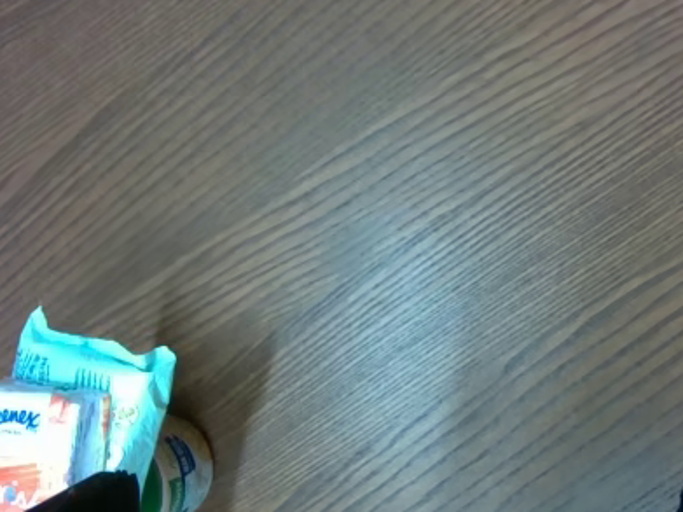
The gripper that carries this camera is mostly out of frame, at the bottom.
(1) How far forward along the gripper's pointing direction does the green packet at (67, 360) sit relative to the gripper's fingertips?
A) 0.243 meters B) 0.145 meters
Solution: B
(2) Is the green packet at (67, 360) left or right of the gripper, and by how much?
A) left: 0.154 meters B) right: 0.154 meters
Solution: A
